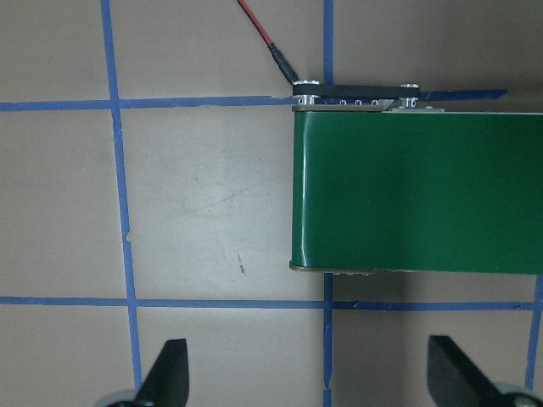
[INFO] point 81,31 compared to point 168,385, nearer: point 168,385
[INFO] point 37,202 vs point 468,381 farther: point 37,202
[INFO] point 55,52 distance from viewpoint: 44 centimeters
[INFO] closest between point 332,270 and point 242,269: point 332,270
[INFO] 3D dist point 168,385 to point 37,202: 43 centimeters
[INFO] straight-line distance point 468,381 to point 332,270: 27 centimeters
